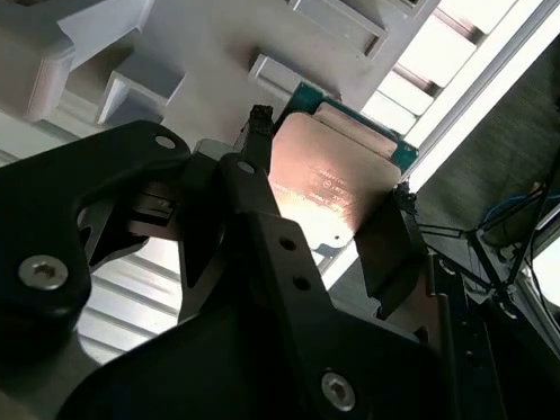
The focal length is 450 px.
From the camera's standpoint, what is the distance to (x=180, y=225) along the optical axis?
0.107 metres

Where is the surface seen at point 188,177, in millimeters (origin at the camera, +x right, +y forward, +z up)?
(-21, 105, 8)

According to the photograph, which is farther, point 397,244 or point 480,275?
point 480,275

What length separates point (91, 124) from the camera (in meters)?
0.309

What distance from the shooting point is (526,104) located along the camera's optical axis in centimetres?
115.7

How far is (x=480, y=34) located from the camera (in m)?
0.268

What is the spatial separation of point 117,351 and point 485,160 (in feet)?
3.753

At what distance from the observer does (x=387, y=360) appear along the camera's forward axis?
0.080 meters

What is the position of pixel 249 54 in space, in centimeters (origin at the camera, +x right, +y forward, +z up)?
(-1.8, 27.1, 9.5)

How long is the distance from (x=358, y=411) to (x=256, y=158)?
0.241 feet

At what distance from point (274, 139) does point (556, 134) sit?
1.325m

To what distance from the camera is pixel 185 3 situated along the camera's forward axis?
10.08 inches

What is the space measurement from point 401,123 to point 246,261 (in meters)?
0.243

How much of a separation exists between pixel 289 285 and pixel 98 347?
0.422 meters

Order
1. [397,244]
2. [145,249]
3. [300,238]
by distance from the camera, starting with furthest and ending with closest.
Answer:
1. [145,249]
2. [397,244]
3. [300,238]

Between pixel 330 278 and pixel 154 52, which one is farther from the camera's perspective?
pixel 330 278

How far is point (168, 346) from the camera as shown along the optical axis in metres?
0.066

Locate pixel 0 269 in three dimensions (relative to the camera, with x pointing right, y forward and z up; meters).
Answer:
(-0.038, 0.061, -0.008)

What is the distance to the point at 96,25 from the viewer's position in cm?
19.0

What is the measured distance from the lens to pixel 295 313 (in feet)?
0.233

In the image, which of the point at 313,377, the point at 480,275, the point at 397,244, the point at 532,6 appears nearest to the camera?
the point at 313,377

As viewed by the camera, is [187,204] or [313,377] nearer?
[313,377]

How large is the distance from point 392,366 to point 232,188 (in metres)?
0.048
